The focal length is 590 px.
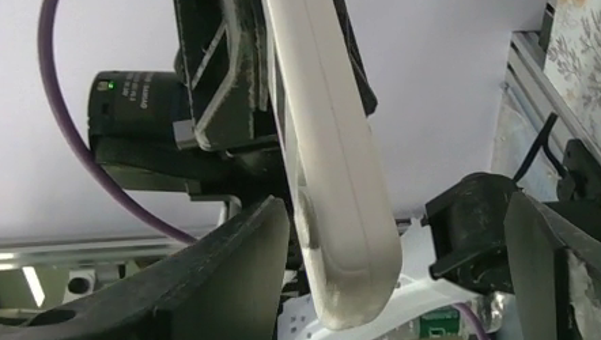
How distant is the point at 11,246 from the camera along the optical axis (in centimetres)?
87.9

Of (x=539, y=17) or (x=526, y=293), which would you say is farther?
(x=539, y=17)

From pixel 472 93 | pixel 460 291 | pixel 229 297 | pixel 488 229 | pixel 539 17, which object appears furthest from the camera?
pixel 472 93

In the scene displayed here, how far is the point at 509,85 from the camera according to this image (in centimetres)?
70.7

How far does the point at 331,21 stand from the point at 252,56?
40 mm

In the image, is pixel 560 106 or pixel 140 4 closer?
pixel 560 106

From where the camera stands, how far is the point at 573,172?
50.1 centimetres

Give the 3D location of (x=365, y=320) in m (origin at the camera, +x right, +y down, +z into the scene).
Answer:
(0.014, 0.033, 0.129)

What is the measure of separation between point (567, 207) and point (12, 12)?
60.0 centimetres

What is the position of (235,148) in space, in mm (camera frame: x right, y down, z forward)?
(-25, -9, 242)

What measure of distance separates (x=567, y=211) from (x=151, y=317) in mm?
432

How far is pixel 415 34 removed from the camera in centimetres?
68.1

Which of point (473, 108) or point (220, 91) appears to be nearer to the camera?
point (220, 91)

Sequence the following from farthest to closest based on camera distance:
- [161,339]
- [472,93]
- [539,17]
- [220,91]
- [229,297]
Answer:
[472,93], [539,17], [220,91], [229,297], [161,339]

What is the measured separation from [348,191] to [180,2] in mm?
156

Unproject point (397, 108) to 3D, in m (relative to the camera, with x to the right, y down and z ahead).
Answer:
(0.126, -0.079, 0.744)

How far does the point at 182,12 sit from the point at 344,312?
0.16 metres

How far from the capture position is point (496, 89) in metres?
0.72

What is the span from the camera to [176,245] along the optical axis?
863 millimetres

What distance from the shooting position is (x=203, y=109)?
0.23 meters

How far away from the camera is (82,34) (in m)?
0.69

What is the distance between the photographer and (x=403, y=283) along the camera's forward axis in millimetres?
473

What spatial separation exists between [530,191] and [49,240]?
64.9 cm
